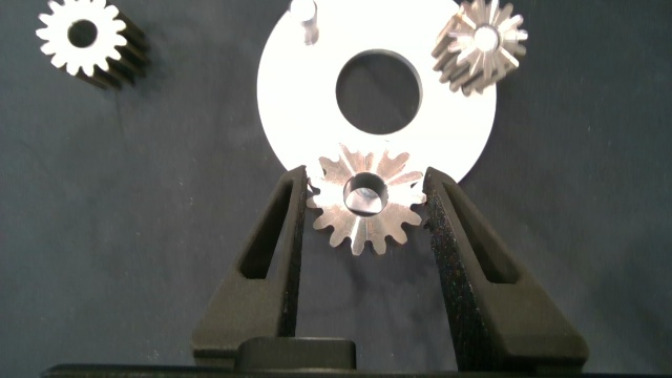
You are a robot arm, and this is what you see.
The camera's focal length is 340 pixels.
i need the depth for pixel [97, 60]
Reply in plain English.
It's 16.4 cm away.
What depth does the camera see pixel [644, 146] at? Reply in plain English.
The depth is 20.7 cm.
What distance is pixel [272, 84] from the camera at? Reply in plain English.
I'd say 18.7 cm.
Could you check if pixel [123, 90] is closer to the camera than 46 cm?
yes
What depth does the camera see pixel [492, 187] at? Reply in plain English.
I'd estimate 20.1 cm.
